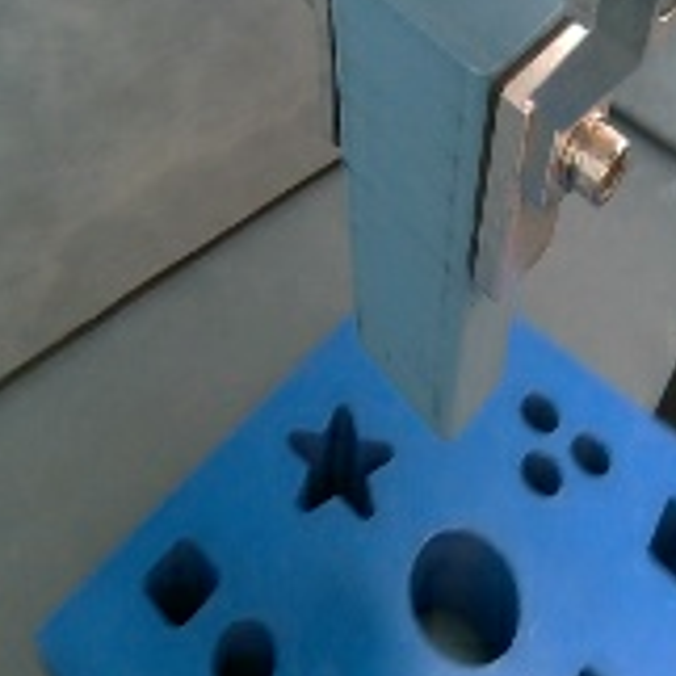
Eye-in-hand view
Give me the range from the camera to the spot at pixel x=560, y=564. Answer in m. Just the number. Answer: 0.257
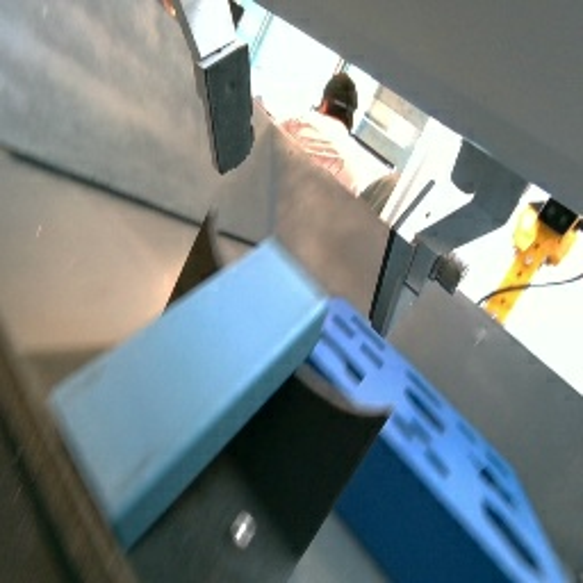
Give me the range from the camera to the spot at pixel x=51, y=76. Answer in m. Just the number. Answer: 0.300
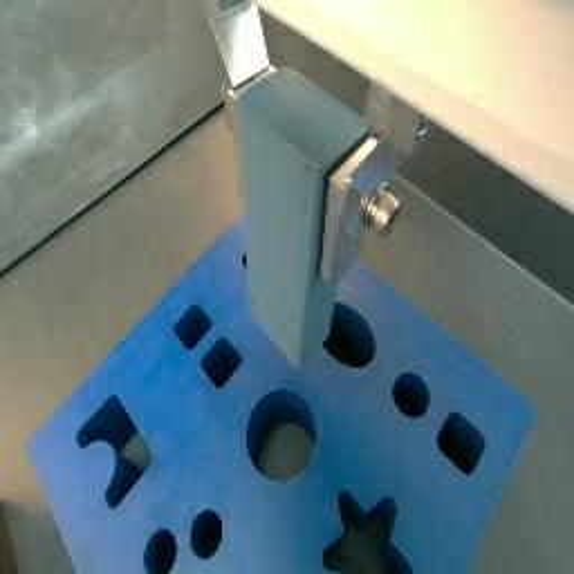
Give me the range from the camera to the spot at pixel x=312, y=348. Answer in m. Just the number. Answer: 0.176
